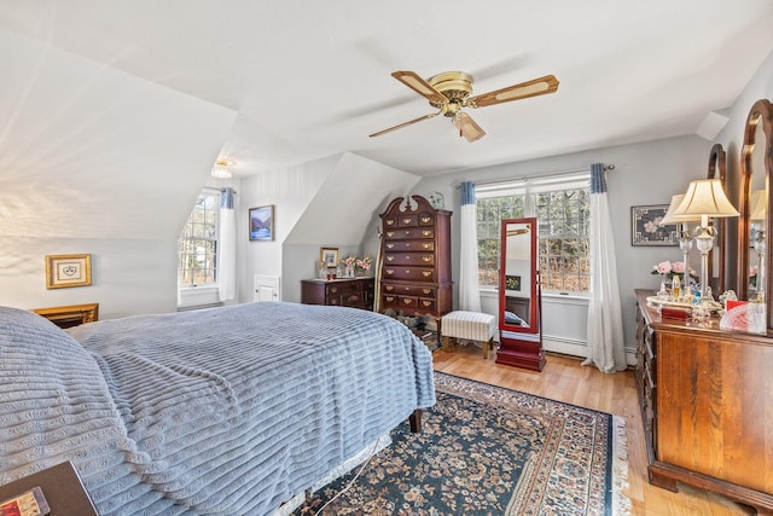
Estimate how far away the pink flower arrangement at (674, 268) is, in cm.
294.1
